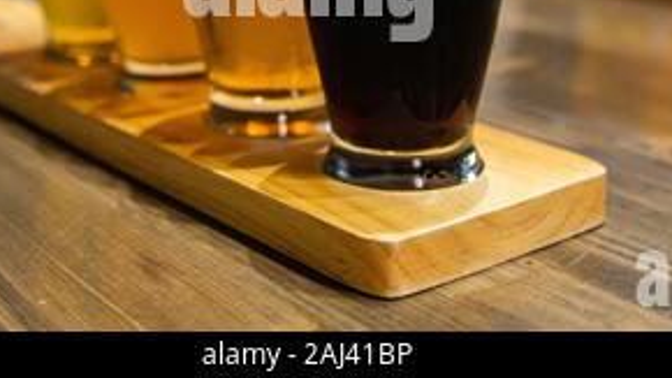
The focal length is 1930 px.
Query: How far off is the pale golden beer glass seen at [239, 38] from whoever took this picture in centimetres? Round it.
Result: 65 centimetres
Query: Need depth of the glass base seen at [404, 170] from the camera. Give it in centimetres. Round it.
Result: 60 centimetres
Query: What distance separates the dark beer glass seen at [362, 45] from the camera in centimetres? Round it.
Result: 59 centimetres
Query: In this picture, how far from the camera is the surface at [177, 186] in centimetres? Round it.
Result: 64 centimetres
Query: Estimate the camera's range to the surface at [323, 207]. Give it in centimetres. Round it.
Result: 58 centimetres
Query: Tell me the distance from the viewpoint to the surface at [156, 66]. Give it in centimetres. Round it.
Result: 72 centimetres
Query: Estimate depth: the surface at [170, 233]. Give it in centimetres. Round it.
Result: 60 centimetres
